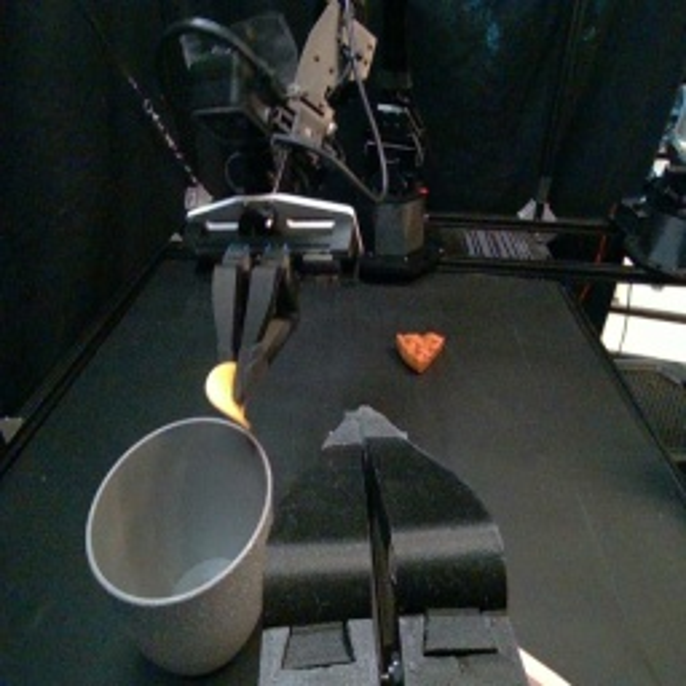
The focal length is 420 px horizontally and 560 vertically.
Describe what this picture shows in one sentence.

A robot arm's gripper holds a curved yellow-orange piece near a grey cup on a black table, with a small reddish-orange object lying nearby and another black gripper in the foreground.

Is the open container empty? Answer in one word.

Yes

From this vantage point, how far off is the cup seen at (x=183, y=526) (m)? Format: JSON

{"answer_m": 0.361}

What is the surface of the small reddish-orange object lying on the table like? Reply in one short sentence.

It has a bumpy, uneven surface.

